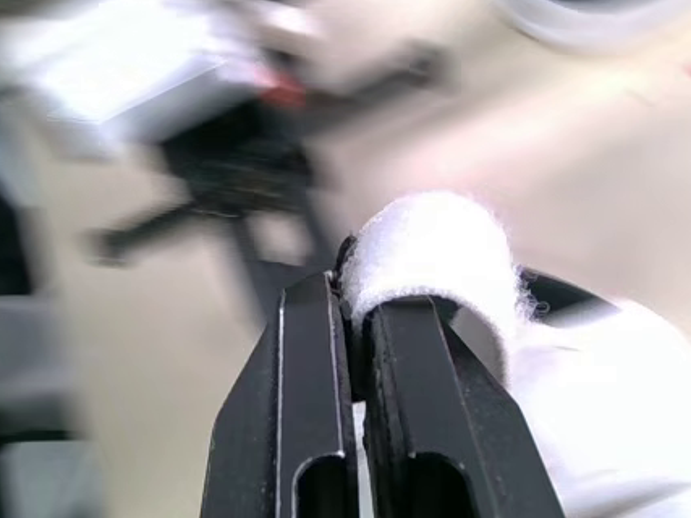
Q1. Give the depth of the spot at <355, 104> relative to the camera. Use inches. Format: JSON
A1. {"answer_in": 8.0}

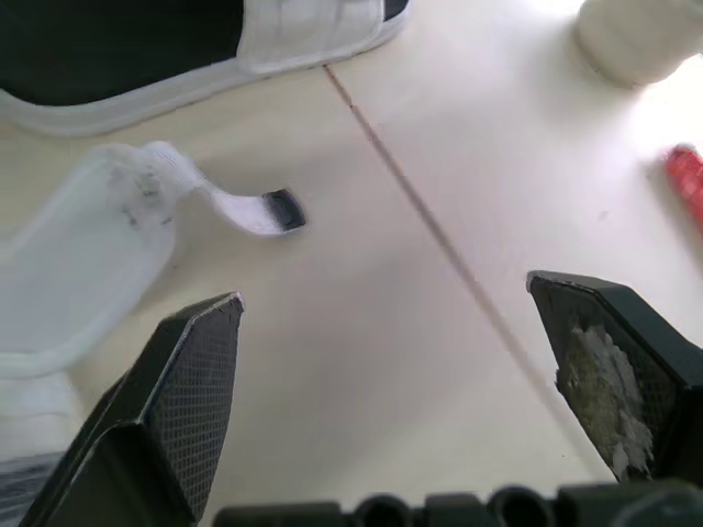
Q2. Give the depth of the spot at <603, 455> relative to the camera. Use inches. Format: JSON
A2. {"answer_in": 2.9}

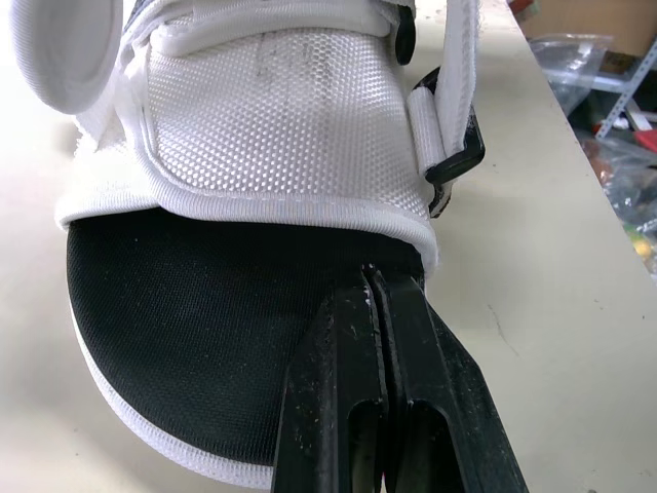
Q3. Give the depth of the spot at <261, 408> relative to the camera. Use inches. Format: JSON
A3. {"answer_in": 3.1}

